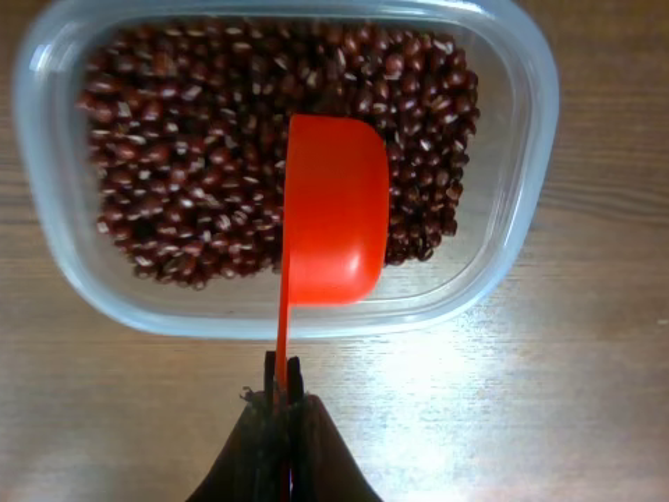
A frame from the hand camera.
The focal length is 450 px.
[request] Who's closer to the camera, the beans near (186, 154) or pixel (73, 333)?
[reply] the beans near (186, 154)
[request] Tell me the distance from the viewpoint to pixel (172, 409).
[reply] 28.0 centimetres
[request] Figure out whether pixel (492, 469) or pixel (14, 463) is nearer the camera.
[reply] pixel (14, 463)
